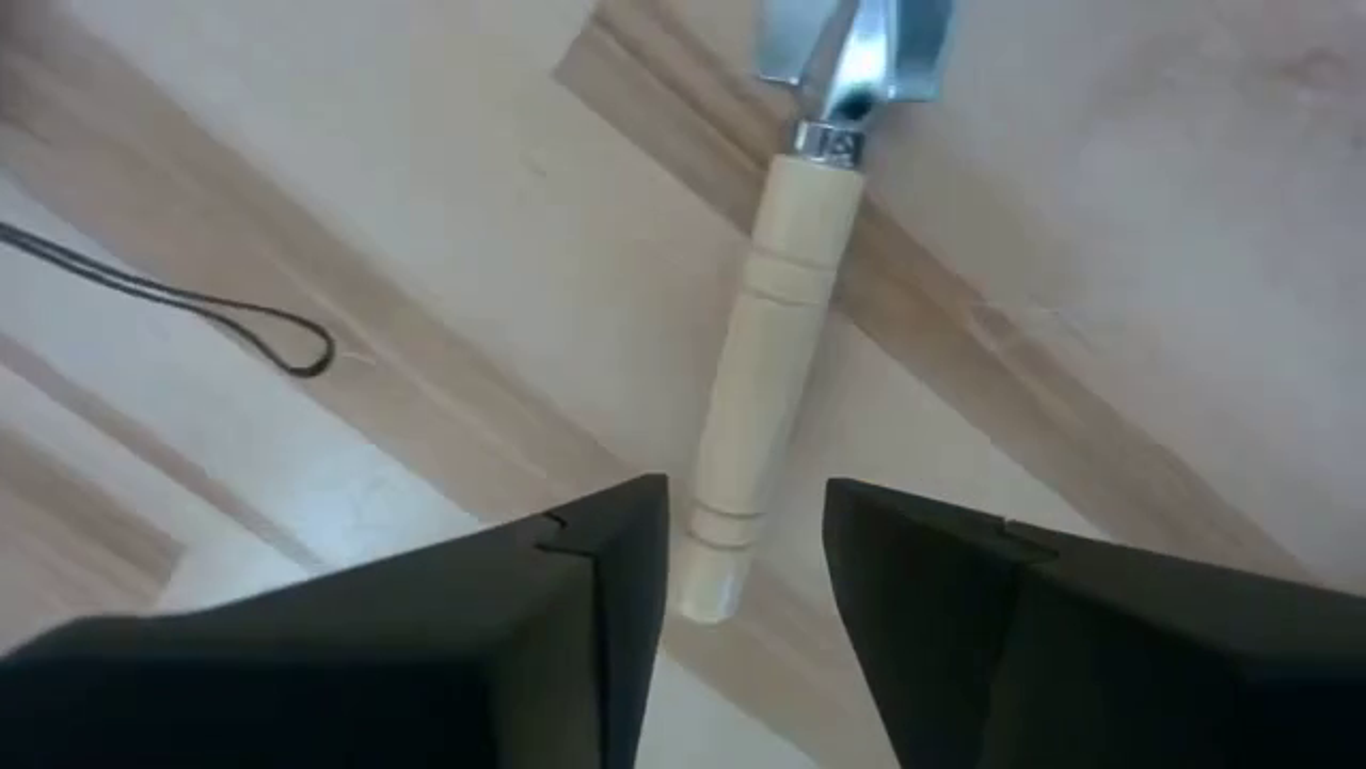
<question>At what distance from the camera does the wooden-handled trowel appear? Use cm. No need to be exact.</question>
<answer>11 centimeters.</answer>
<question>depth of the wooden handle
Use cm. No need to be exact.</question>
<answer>11 centimeters.</answer>
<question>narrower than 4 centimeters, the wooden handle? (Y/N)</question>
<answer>Y.</answer>
